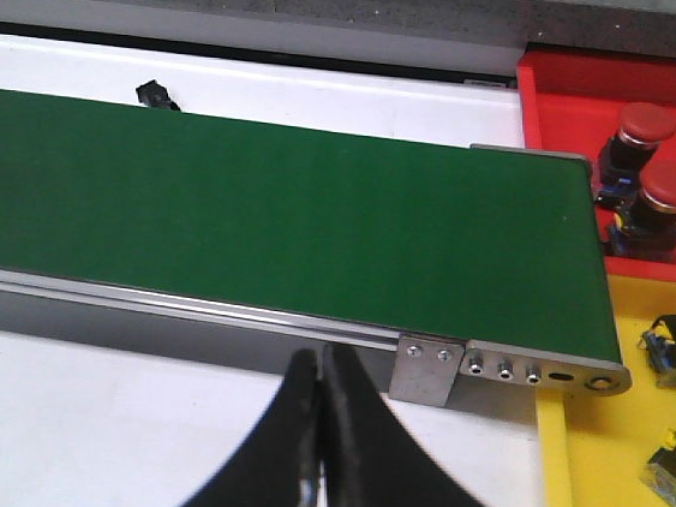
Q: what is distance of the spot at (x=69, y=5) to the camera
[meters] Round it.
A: 0.55
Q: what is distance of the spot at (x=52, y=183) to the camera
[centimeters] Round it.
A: 36
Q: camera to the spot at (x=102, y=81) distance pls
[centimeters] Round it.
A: 54
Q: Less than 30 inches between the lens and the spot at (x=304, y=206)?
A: Yes.
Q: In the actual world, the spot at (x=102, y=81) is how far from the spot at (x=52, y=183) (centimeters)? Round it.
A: 22
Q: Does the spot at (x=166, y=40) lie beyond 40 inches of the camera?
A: No.
